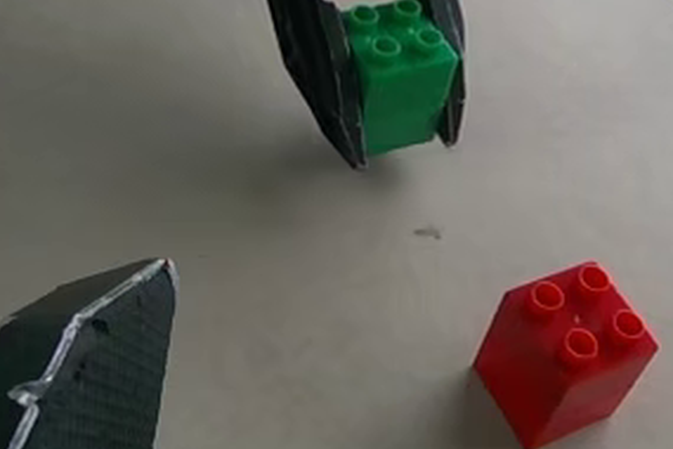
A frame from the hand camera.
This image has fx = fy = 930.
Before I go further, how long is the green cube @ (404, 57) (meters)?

Tip to tip, the green cube @ (404, 57) measures about 0.044 meters.

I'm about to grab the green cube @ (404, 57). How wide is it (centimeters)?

The physical width of the green cube @ (404, 57) comes out to 3.1 centimeters.

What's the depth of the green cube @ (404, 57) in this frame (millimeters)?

The distance from the camera to the green cube @ (404, 57) is 280 millimeters.

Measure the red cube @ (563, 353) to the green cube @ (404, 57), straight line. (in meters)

As the crow flies, the red cube @ (563, 353) to the green cube @ (404, 57) is 0.105 meters.

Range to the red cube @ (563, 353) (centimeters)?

From the viewpoint of this photo, the red cube @ (563, 353) is 21.9 centimeters away.

